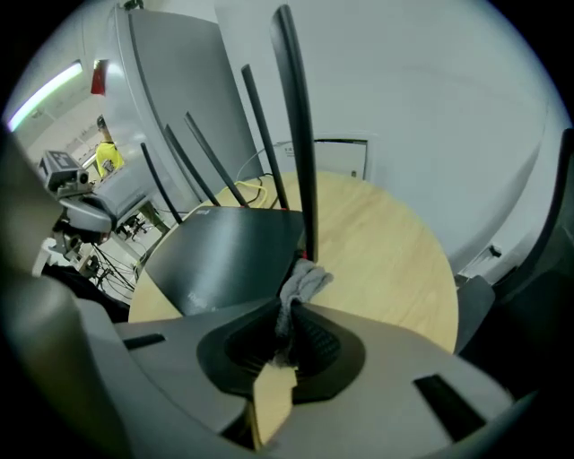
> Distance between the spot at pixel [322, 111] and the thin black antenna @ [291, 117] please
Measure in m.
roughly 0.358 metres
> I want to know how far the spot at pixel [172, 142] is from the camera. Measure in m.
I'd estimate 0.181 metres.
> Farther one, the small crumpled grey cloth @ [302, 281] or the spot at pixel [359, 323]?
The farther one is the small crumpled grey cloth @ [302, 281].
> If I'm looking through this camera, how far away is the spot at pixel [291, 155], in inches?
The depth is 16.9 inches.
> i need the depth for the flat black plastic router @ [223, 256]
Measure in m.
Estimated at 0.153 metres.
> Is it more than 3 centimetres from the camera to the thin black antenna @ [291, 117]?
yes
